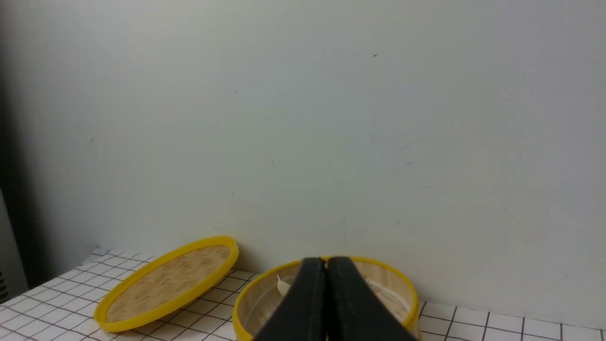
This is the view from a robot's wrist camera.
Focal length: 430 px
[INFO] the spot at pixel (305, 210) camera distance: 76.3 cm
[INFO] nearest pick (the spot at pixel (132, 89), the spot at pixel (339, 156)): The spot at pixel (339, 156)
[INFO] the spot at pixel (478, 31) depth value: 54.7 cm
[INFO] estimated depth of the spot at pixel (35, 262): 125.5 cm
